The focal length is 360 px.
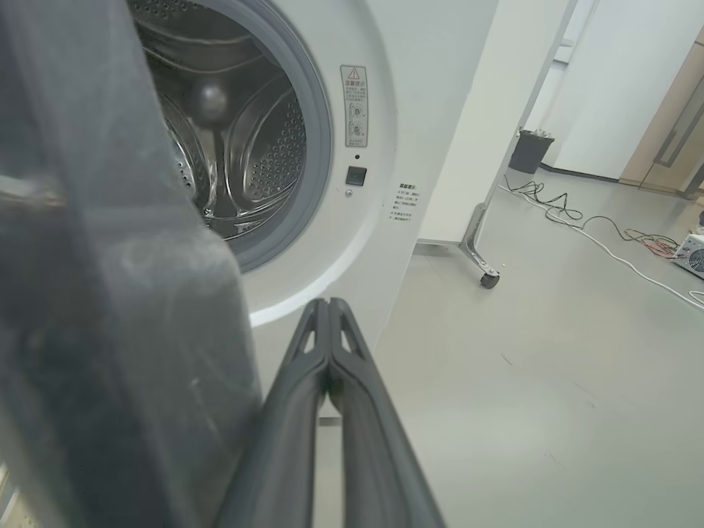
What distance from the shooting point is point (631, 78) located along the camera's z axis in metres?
2.946

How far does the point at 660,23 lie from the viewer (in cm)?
272.0

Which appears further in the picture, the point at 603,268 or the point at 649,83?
the point at 649,83

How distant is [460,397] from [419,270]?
516 millimetres

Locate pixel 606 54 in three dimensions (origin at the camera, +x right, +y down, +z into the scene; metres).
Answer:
(2.001, -1.651, 2.840)

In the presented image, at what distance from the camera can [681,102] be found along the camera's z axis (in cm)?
311.6

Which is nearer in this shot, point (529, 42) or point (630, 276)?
point (529, 42)

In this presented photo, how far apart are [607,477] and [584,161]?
3.329m

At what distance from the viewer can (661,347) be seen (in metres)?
1.159

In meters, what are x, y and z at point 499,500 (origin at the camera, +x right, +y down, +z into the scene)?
(0.250, 0.405, 0.630)

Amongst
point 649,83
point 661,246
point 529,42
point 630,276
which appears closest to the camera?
point 529,42

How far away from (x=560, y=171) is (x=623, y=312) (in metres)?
2.464

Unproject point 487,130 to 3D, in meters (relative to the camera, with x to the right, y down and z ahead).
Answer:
(0.416, -0.414, 1.126)

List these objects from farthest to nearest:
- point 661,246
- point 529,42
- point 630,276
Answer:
point 661,246
point 630,276
point 529,42

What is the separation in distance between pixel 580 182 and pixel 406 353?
301.2 centimetres

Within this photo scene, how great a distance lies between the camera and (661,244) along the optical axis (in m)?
2.090

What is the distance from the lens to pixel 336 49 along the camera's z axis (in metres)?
0.334

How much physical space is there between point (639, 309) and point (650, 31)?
107.20 inches

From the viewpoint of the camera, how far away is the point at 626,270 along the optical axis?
1.645 m

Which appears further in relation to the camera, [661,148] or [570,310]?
[661,148]

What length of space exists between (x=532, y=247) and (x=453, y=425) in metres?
1.158

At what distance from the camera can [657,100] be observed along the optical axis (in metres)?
3.073

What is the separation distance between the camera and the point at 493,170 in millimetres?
1214
